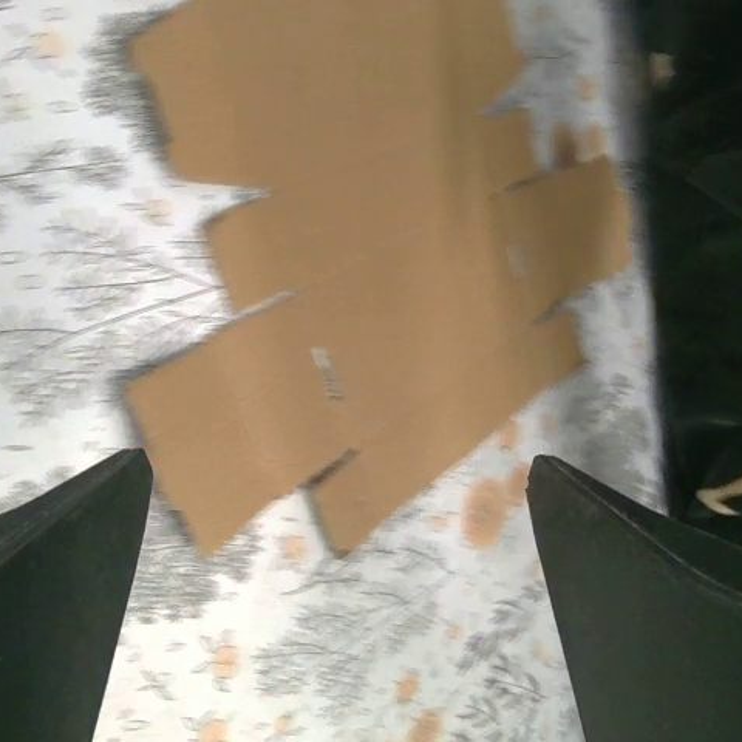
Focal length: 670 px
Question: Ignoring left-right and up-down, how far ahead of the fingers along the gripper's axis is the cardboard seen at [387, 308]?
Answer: 7.3 inches

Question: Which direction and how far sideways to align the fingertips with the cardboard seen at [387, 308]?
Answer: 0.9 inches right

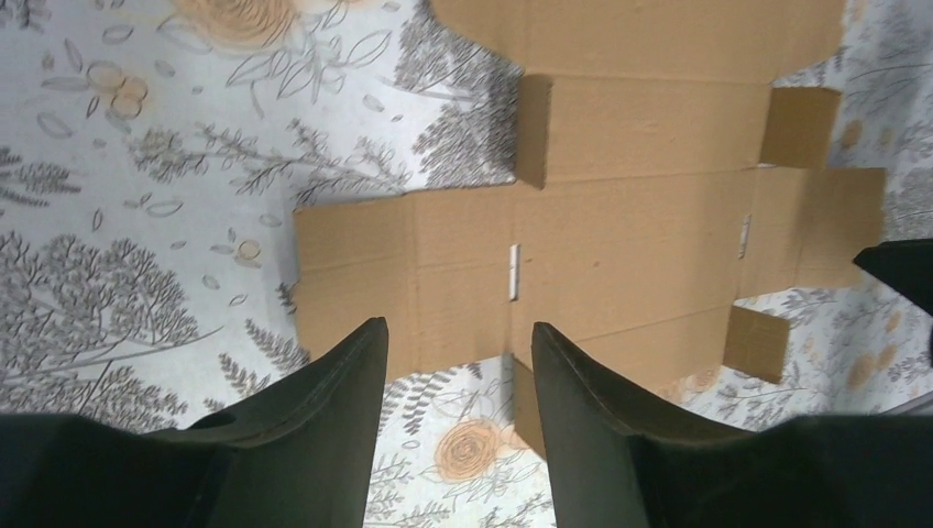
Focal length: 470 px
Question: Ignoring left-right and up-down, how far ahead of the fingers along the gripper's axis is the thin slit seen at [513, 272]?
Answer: 2.9 inches

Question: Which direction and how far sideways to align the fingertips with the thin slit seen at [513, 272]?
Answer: 1.0 inches right

